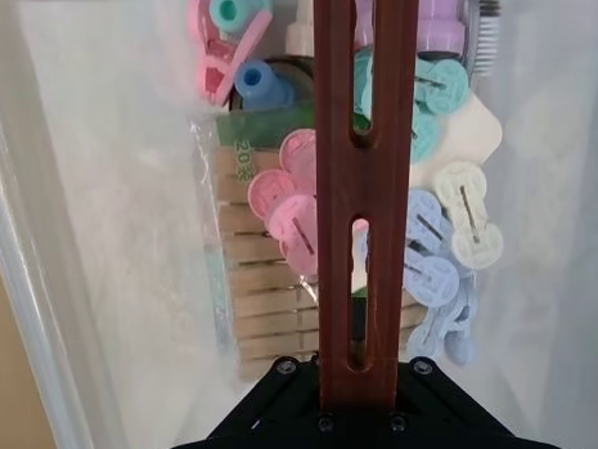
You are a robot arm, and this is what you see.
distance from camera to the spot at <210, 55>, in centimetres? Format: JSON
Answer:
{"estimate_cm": 23.2}
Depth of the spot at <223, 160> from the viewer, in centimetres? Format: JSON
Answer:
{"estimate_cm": 24.6}
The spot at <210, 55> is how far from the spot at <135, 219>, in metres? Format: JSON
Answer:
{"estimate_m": 0.093}
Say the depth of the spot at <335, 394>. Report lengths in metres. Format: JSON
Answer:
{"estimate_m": 0.127}
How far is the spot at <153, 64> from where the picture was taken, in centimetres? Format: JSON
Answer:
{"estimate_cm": 23.9}
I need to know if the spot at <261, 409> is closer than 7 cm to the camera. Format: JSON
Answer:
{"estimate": false}
